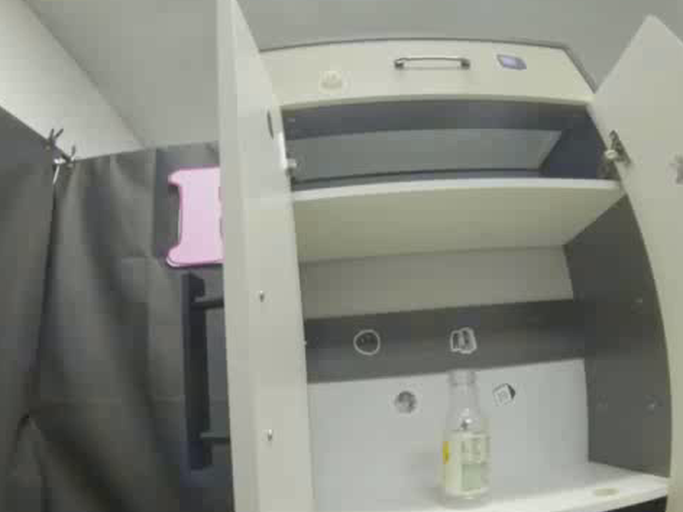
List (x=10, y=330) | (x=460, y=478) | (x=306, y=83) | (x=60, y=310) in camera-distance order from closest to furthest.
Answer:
(x=460, y=478) < (x=306, y=83) < (x=10, y=330) < (x=60, y=310)

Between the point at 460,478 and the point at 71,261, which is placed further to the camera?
the point at 71,261

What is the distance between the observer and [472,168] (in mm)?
850

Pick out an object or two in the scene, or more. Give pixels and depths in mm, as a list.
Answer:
- bottle (465, 441): 560 mm

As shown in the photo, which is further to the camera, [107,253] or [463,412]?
[107,253]

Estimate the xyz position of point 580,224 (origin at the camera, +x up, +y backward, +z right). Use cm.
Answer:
(8.4, -76.9, 43.9)

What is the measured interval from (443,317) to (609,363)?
330 mm

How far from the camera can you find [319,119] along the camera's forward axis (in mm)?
698

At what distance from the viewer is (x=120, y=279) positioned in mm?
1361

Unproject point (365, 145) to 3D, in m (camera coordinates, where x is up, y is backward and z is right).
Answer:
(0.224, -0.806, 0.048)

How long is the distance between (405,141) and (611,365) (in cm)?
56.2

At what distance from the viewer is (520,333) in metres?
0.83

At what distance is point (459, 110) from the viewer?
2.289 feet

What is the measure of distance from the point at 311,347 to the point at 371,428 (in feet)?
0.66

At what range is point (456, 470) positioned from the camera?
55.3 cm

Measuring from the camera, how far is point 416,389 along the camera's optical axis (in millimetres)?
798

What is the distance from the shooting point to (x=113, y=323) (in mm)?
1293

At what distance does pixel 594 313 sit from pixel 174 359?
1.12 meters
